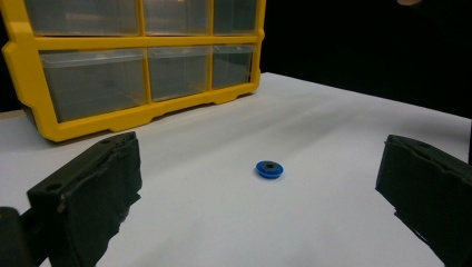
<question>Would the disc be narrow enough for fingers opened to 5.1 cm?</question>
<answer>yes</answer>
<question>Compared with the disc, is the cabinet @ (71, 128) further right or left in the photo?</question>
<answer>left</answer>
